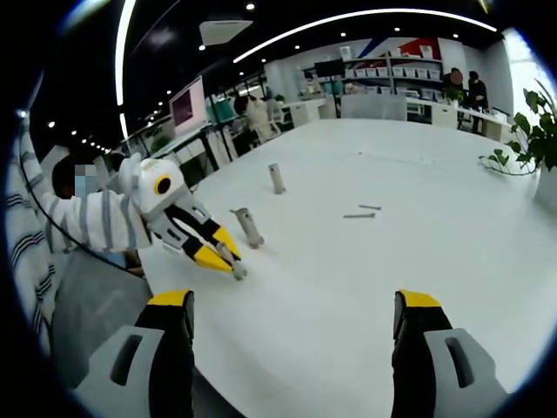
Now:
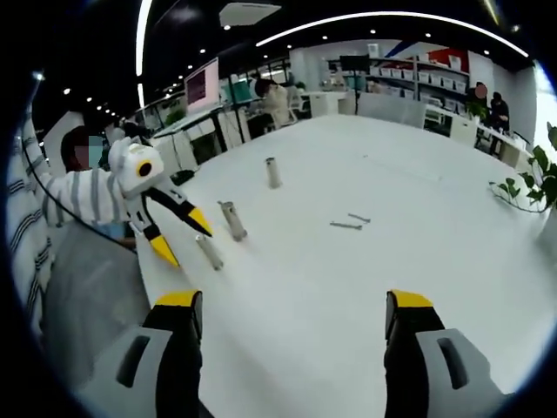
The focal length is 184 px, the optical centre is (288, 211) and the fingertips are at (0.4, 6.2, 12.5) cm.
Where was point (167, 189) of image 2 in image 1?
[189, 206]
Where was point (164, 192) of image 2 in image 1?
[185, 209]
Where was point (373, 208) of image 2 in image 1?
[380, 197]
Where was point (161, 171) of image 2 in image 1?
[180, 186]
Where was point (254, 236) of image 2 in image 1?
[270, 241]
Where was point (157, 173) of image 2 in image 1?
[177, 188]
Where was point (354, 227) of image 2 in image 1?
[367, 216]
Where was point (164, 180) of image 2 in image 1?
[185, 195]
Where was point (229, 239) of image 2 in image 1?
[246, 247]
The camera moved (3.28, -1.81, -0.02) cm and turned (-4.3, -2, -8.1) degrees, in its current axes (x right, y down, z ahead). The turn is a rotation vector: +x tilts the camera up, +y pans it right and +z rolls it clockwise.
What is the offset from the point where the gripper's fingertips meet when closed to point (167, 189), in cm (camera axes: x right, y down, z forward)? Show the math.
Same point in image 1: (189, 206)
Lens distortion: too large to triangulate
Depth ≈ 24.0 cm
Right of the camera ≈ -18.9 cm
Down from the camera ≈ -3.5 cm
Offset = (right, down, depth) − fingertips = (-18.9, -3.5, 24.0) − (0.4, 6.2, 12.5) = (-19.3, -9.7, 11.5) cm
If I closed now, would that point be between the fingertips? no
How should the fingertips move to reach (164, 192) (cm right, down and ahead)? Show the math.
Same point in image 1: (185, 209)
Lens distortion: too large to triangulate
Depth ≈ 23.5 cm
Right of the camera ≈ -19.2 cm
Down from the camera ≈ -3.1 cm
Offset = (right, down, depth) − fingertips = (-19.2, -3.1, 23.5) − (0.4, 6.2, 12.5) = (-19.6, -9.3, 11.0) cm
If I closed now, would that point be between the fingertips? no
